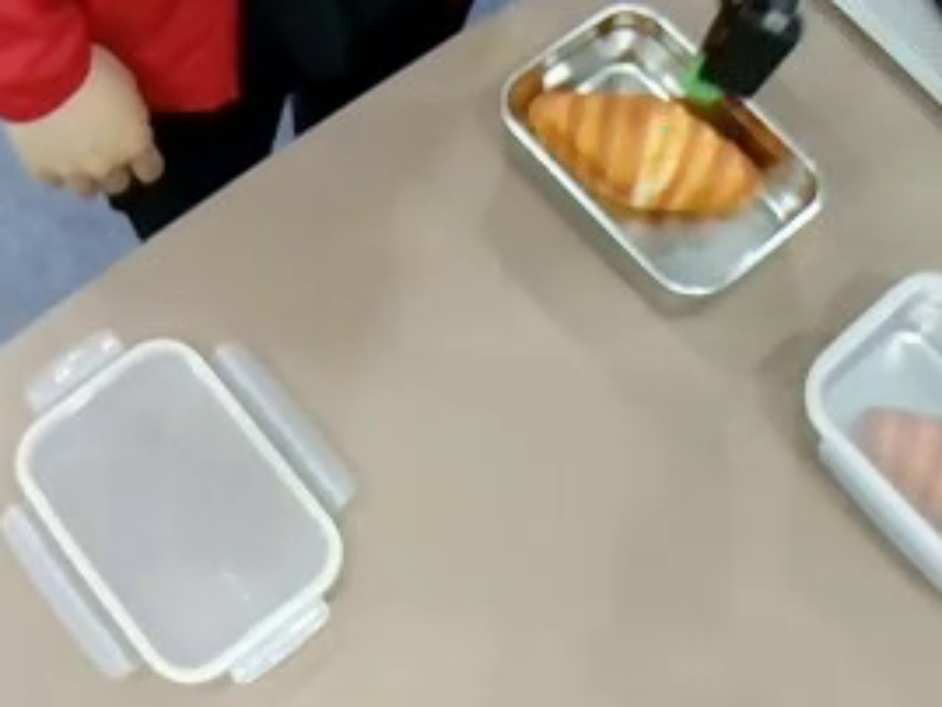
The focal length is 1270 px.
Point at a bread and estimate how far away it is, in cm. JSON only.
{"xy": [646, 159], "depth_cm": 74.9}
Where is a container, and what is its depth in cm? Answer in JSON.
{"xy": [926, 351], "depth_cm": 76.4}
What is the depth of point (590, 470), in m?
0.730
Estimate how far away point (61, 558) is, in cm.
68.6
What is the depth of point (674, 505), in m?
0.727
